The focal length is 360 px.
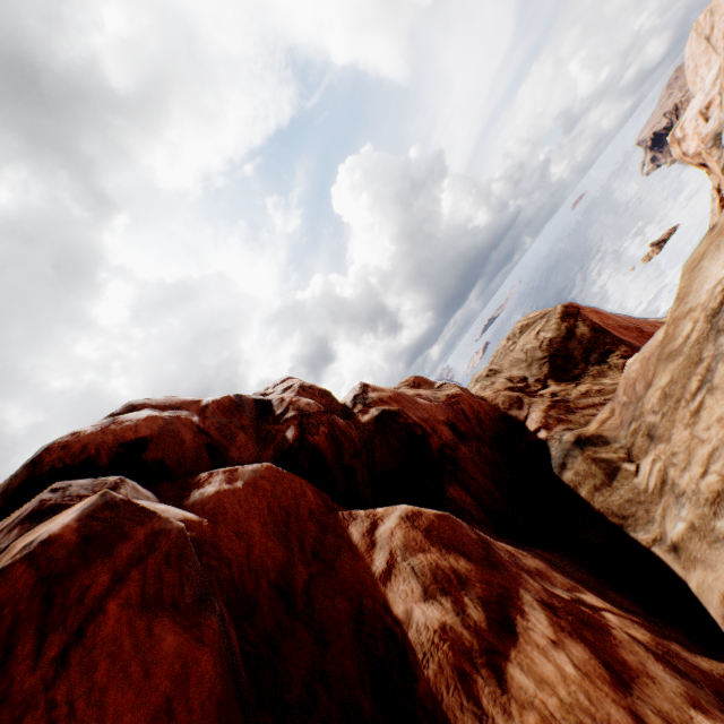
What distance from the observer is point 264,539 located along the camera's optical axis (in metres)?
5.48

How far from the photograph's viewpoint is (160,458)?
699cm

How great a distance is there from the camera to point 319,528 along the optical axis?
643 centimetres

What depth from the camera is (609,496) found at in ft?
28.9

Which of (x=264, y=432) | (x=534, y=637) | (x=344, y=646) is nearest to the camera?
(x=534, y=637)

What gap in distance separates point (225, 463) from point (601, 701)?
7.29 meters

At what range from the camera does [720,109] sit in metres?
25.1

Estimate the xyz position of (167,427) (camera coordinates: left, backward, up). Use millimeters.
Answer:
(3992, -7449, -1339)

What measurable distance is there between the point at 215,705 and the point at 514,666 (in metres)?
2.99

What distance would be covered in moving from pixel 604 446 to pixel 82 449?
12.1 meters

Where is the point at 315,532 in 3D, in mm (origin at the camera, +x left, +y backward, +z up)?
(817, -6301, -2963)

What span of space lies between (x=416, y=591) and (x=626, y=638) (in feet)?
8.62

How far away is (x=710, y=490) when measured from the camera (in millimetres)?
6156

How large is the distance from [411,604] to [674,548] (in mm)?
5627

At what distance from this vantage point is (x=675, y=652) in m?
4.86

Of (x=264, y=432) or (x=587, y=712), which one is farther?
(x=264, y=432)

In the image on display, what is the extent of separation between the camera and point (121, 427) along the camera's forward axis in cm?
692

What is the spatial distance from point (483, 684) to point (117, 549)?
3756mm

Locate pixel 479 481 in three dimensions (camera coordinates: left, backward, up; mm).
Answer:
(-3573, -11047, -3642)

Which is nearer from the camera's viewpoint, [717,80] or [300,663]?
[300,663]

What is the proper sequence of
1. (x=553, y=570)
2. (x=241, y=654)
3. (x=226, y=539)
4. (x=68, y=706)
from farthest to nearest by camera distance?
(x=553, y=570), (x=226, y=539), (x=241, y=654), (x=68, y=706)

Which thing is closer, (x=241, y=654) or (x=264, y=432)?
(x=241, y=654)

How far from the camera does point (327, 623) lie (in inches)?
192
